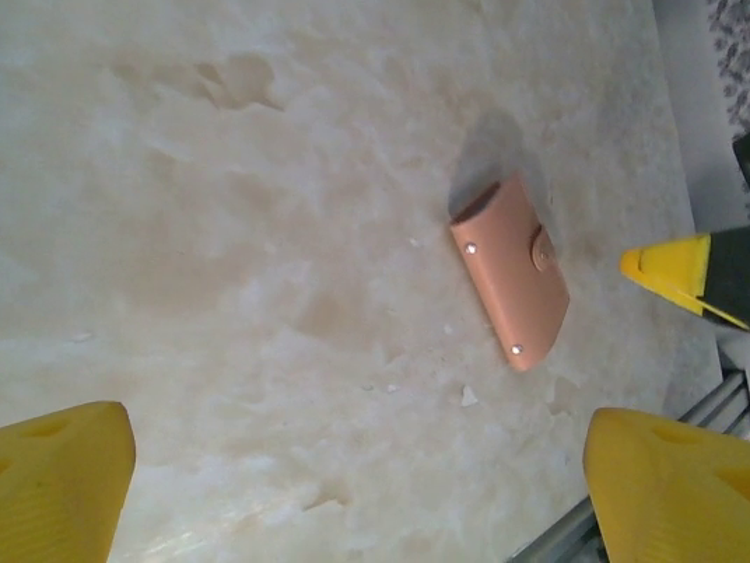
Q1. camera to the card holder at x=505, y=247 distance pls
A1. 33.4 cm

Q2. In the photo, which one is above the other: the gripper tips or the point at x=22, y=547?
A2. the gripper tips

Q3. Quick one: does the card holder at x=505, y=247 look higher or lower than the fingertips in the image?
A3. higher

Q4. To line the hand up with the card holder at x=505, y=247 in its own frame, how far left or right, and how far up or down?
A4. 8.9 cm to the right, 8.3 cm down

